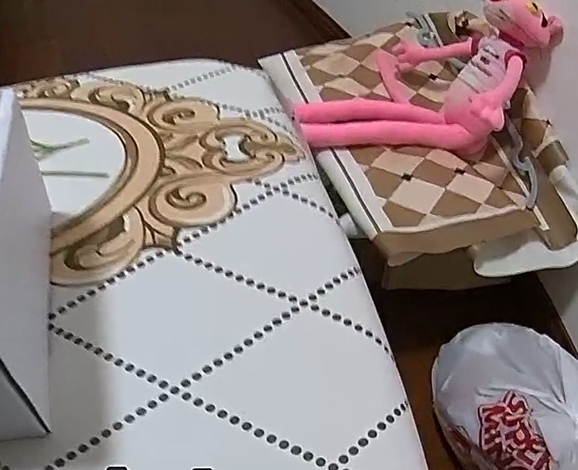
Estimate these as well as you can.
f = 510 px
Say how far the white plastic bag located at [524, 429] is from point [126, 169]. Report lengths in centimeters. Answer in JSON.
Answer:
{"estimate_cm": 45}
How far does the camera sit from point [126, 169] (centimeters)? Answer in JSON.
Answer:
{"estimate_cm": 25}
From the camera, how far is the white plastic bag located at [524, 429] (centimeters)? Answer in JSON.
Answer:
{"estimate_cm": 46}
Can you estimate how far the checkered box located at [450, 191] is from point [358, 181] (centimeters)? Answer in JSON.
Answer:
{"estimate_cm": 12}
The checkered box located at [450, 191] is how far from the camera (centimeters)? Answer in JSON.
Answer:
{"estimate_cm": 64}
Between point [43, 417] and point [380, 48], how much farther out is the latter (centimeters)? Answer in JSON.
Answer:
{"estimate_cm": 68}
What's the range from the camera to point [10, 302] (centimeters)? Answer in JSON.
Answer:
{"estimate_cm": 13}
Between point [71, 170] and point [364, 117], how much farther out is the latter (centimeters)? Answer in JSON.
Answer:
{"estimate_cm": 47}
